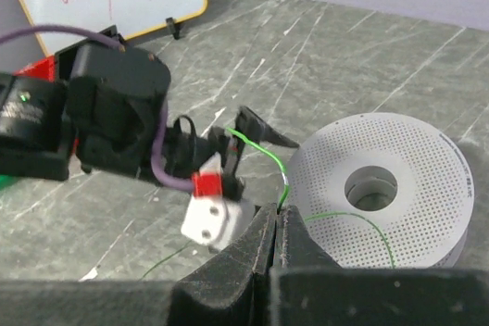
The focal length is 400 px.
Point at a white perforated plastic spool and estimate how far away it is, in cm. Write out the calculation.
Location: (372, 144)
Edges: (291, 190), (473, 190)
Span in the image = 473 - 291 = 182 px
Actual span ≈ 18.5 cm
Distance = focal length * actual span / span in the image = 400 * 18.5 / 182 = 40.7 cm
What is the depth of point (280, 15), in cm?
73.2
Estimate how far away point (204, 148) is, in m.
0.37
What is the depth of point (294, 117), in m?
0.59
